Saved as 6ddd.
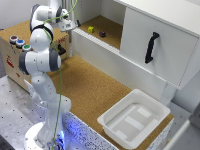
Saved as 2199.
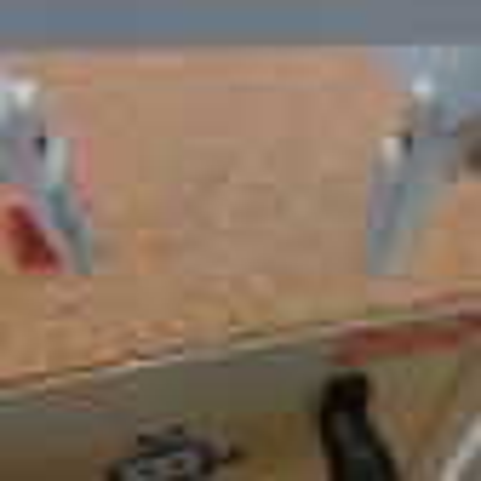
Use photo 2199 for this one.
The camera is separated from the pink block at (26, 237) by 26.5 cm.
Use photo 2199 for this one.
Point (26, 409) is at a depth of 24.3 cm.
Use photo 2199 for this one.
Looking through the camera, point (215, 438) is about 30.8 cm away.
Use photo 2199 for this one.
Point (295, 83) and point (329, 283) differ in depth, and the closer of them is point (329, 283).
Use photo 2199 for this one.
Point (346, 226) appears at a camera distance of 32.0 cm.
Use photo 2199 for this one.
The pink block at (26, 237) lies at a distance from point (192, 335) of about 8.5 cm.
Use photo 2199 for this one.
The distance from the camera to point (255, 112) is 38.8 cm.
